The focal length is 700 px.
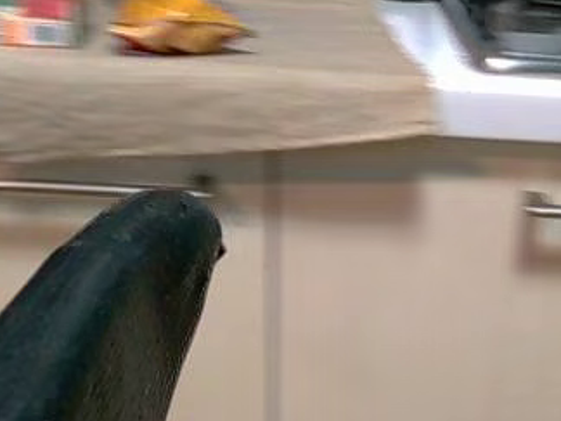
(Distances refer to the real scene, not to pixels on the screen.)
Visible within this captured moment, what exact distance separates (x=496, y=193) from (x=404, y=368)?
0.551 feet

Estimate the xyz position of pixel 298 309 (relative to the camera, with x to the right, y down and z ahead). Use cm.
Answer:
(1.5, 7.7, 55.7)

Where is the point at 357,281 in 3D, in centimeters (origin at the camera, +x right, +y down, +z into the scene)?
(6.0, 5.4, 53.8)

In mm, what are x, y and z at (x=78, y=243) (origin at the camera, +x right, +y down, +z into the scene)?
(-22, 3, 80)

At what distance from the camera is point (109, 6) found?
63.5 cm

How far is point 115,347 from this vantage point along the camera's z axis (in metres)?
0.071

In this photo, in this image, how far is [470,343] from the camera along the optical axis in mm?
546

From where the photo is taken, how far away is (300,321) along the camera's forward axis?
0.563 meters

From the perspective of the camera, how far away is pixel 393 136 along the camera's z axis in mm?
453

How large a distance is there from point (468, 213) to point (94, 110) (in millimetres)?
268

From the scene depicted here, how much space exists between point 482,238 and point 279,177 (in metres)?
0.156

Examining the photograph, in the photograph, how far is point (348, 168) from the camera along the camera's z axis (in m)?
0.500

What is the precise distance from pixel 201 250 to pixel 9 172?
463 mm

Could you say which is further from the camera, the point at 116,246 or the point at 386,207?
the point at 386,207

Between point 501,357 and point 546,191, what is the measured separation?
14.7 centimetres

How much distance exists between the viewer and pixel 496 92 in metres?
0.448

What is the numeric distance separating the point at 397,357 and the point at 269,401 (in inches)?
4.57

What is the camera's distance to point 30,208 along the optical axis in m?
0.546

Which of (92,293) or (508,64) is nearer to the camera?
(92,293)

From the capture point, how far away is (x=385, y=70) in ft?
1.560

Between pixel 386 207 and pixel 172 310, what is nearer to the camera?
pixel 172 310
